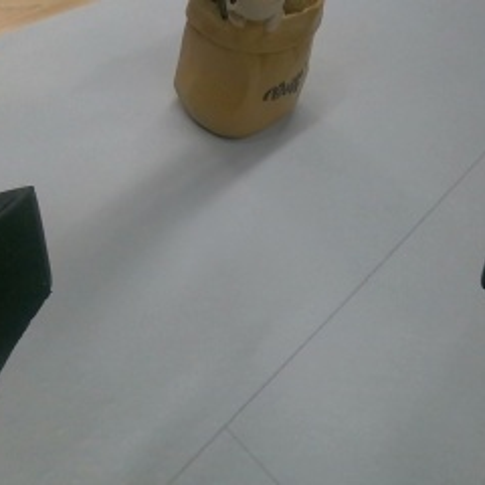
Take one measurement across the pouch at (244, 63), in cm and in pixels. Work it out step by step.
Actual span ≈ 7.6 cm
Endpoints: (181, 52), (306, 74)
Span in pixels = sqrt((306 - 181)^2 + (74 - 52)^2) = 127 px
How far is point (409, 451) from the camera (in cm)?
18.7
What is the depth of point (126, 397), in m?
0.185
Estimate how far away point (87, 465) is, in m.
0.168
